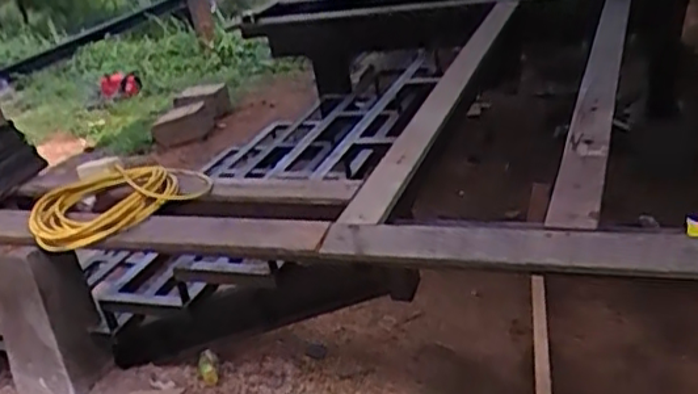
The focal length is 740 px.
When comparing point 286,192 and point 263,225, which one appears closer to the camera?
point 263,225

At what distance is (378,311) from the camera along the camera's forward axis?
2365 millimetres

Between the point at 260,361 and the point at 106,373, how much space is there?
1.502 ft

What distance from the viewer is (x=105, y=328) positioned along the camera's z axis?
218.6 cm

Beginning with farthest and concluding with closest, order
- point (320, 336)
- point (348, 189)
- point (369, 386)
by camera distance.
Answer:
point (320, 336)
point (369, 386)
point (348, 189)

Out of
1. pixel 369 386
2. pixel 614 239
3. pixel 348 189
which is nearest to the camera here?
pixel 614 239

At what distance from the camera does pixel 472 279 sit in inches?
93.17

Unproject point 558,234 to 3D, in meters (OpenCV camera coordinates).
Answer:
(0.398, 0.071, 1.415)

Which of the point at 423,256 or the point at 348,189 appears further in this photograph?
the point at 348,189

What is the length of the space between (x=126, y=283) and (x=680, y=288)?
1902 millimetres

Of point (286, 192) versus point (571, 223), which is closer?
point (571, 223)

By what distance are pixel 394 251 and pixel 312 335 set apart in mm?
1016

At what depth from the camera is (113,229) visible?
1620 millimetres

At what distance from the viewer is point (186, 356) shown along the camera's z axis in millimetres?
2155

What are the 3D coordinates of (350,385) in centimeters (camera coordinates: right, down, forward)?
(0.6, 52.6, 208.2)

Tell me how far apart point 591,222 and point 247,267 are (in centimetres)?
84.1

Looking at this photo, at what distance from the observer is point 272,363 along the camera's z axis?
7.129 feet

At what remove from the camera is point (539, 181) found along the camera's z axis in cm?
269.8

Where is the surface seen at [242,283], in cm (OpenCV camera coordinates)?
(-26.6, 21.4, 185.2)

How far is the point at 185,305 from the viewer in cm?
198.9

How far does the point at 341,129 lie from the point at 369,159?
0.693m

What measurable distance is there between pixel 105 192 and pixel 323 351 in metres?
0.837

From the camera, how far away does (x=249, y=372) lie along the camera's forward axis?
2.160 m
